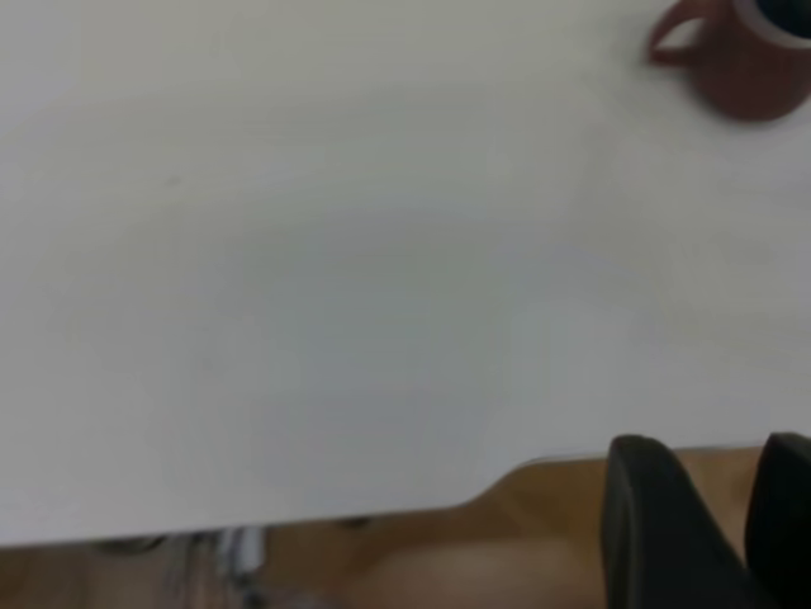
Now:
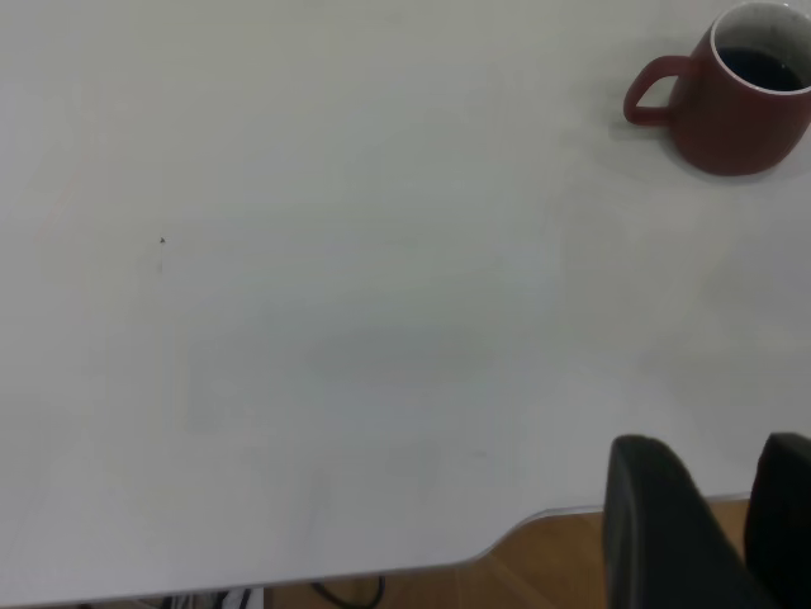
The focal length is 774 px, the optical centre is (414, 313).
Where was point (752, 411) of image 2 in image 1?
[749, 363]
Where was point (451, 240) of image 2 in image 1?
[463, 181]
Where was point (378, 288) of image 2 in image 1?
[388, 229]
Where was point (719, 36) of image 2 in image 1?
out of view
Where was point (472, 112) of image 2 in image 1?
[488, 43]
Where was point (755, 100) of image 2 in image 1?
[780, 50]
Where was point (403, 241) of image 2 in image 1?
[414, 181]
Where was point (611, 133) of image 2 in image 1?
[630, 72]
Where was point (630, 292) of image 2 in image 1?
[639, 240]
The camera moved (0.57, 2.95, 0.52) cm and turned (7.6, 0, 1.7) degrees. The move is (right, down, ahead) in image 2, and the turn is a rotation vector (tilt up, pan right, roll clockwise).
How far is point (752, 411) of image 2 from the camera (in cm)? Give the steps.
In image 1: (749, 363)
Lens distortion: small
Without the rotation = (749, 363) rotated by (-7.6, 0, -1.7) degrees = (758, 457)
Disparity in y = 457 − 411 = 46 px
Pixels from centre = 457 − 313 = 144 px
Depth = (focal length × move down − pixels from centre × move ahead) / disparity = (774 × 2.95 − 144 × 0.52) / 46 = (2283.3 − 74.88) / 46 = 2208.42 / 46 = 48.0 cm
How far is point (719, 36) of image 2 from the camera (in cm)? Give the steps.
In image 1: out of view, so can't triangulate
Depth by eye ≈ 50.9 cm
